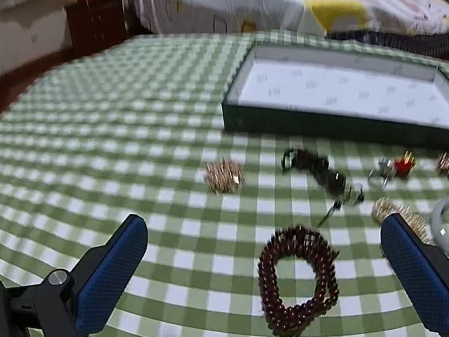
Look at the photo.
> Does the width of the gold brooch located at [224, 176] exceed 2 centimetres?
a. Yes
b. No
a
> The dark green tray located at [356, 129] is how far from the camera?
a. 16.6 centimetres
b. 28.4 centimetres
b
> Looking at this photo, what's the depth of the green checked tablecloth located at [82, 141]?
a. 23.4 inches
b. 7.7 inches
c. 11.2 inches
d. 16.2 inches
c
